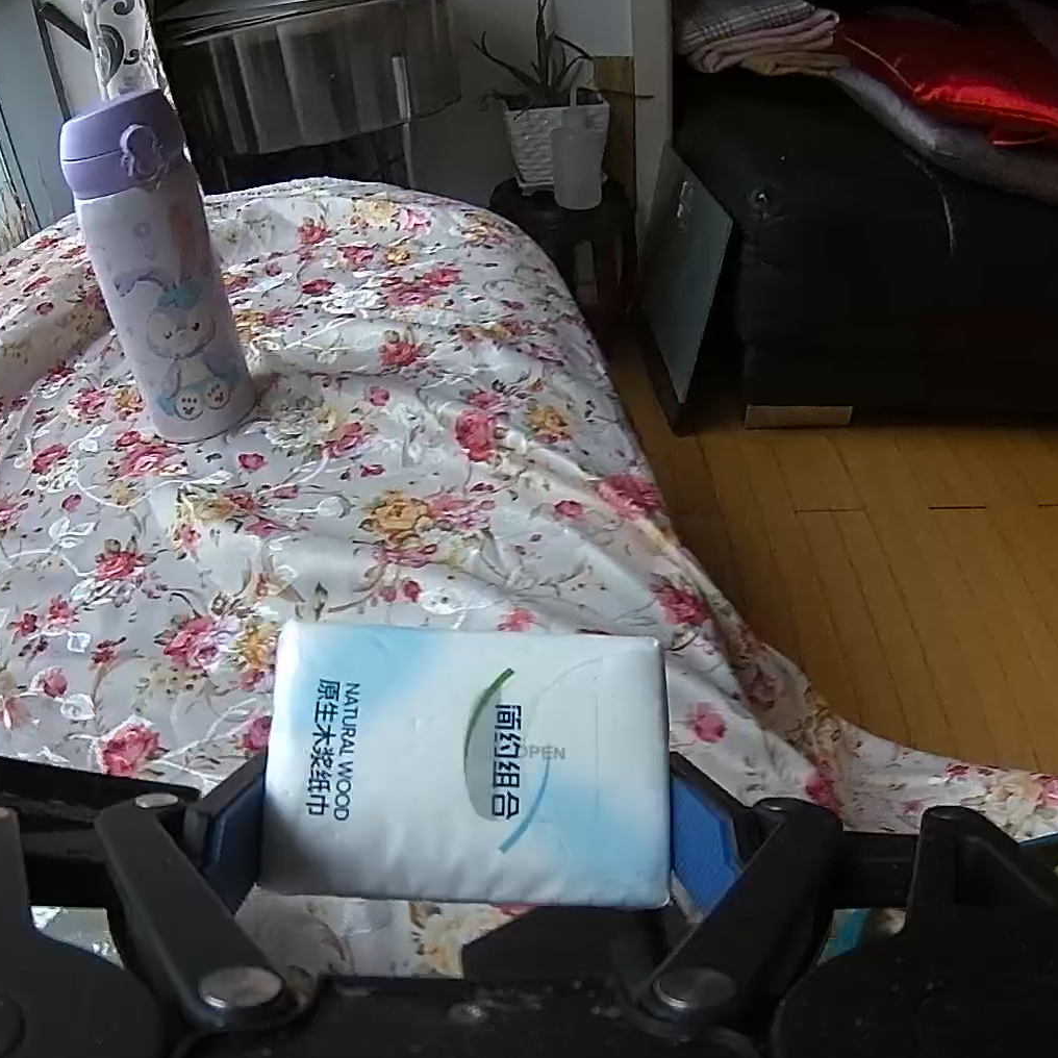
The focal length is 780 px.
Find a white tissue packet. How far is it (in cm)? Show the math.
Pixel: (432, 761)
Edges: (268, 757), (667, 774)
Apparent size = √((667 - 268)² + (774 - 757)²) = 399 px
Real size ≈ 6.7 cm
Distance from the camera = focal length × real size / apparent size = 780 × 6.7 / 399 = 13.1 cm
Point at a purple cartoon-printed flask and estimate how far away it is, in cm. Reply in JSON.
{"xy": [131, 178], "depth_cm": 28.2}
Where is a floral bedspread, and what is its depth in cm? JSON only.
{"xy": [33, 578], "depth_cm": 32.4}
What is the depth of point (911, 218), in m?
0.679
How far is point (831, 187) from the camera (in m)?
0.689
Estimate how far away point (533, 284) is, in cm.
47.4
